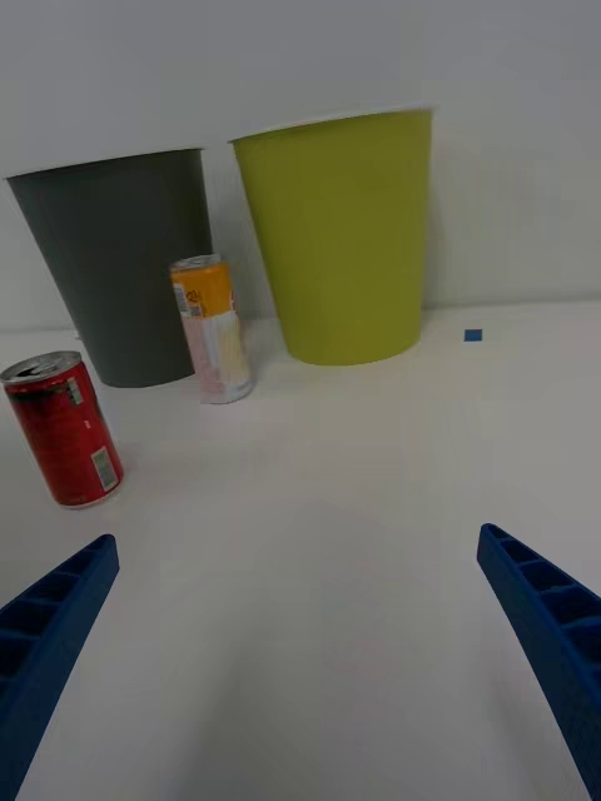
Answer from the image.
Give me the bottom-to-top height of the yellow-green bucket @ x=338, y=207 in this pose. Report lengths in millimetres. 220 mm
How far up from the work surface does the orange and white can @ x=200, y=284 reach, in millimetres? 131 mm
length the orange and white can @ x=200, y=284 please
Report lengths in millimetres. 137 mm
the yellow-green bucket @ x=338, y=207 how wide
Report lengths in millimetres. 164 mm
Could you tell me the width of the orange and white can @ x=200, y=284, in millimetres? 48 mm
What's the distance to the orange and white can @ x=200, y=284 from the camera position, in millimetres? 423 mm
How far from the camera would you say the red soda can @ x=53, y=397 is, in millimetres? 313 mm
